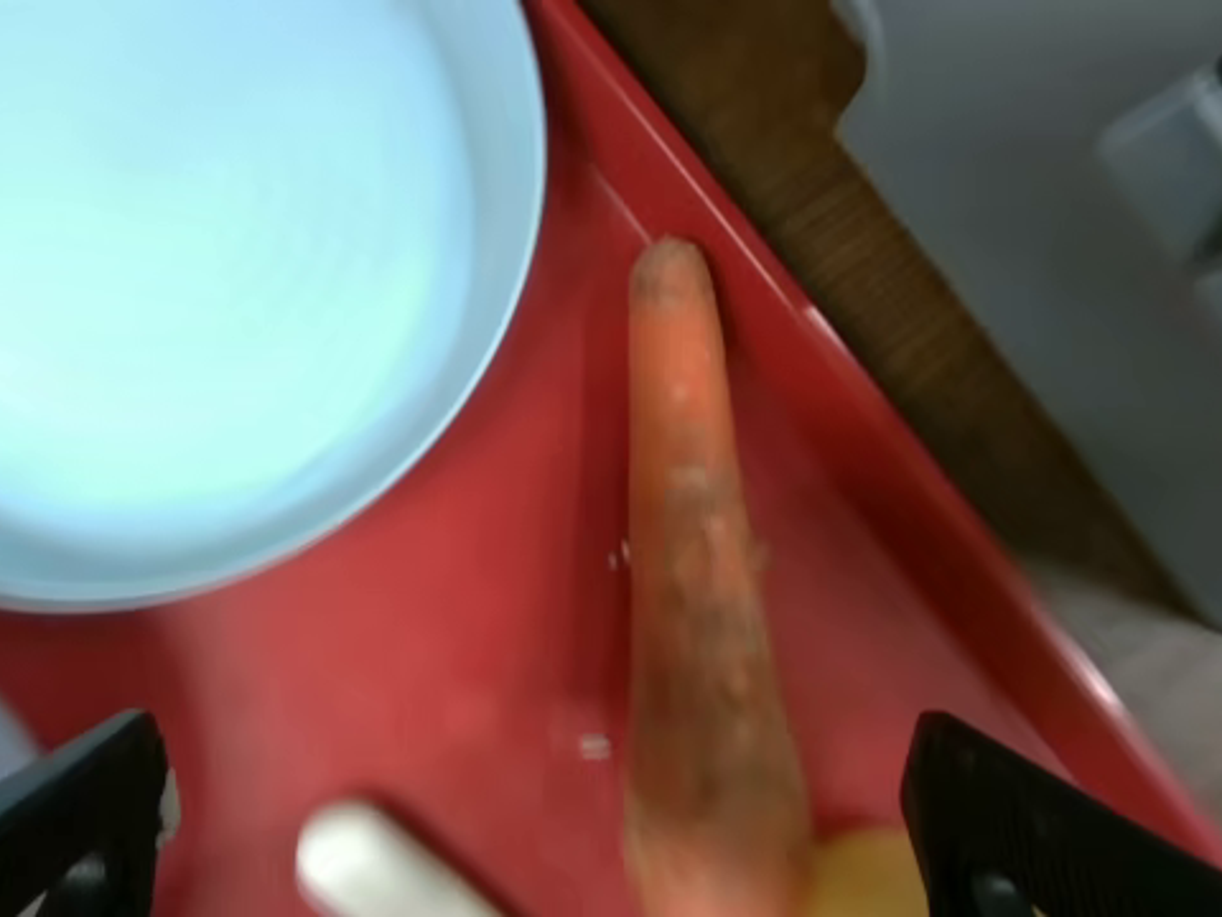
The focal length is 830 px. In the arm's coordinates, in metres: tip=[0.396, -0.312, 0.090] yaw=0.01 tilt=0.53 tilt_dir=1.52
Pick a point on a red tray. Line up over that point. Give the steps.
Red tray: at (398, 673)
Where the gripper would land: (524, 639)
Offset right in the image ≈ -0.028 m
Offset up in the image ≈ -0.008 m
Image right, in the arm's axes = (cos(yaw), sin(yaw)) = (cos(0.01), sin(0.01)) = (1.000, 0.010)
Image up, in the arm's axes = (-sin(yaw), cos(yaw)) = (-0.010, 1.000)
Move = offset right × image right + offset up × image up = -0.028 × (1.000, 0.010) + (-0.008) × (-0.010, 1.000) = (-0.028, -0.008) m
Goal = tip + move = (0.396, -0.312) + (-0.028, -0.008) = (0.368, -0.320) m
Length of the move = √((-0.028)² + (-0.008)²) = 0.029 m
Lined up already (within 0.02 m)? 0.029 ≥ 0.02, so no
